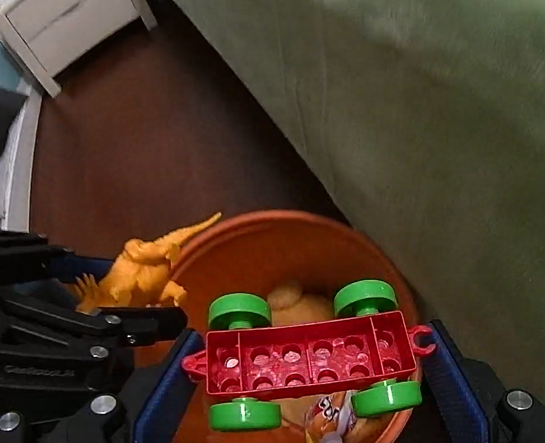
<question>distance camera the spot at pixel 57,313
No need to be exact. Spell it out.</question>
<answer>Twelve centimetres.</answer>
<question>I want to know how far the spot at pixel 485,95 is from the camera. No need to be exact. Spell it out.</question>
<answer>Nine centimetres.</answer>
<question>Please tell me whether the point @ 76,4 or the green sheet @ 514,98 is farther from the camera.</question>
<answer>The point @ 76,4.</answer>
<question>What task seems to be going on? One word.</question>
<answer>Tidying</answer>
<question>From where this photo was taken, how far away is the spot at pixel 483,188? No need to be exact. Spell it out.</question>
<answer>Eleven centimetres.</answer>
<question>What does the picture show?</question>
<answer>A black gripper holds a red toy wagon base with green wheels over an orange bowl containing toys, beside a green cloth and a dark brown floor.</answer>
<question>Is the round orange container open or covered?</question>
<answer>Open</answer>
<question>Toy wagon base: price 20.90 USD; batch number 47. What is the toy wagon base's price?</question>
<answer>20.90 USD</answer>
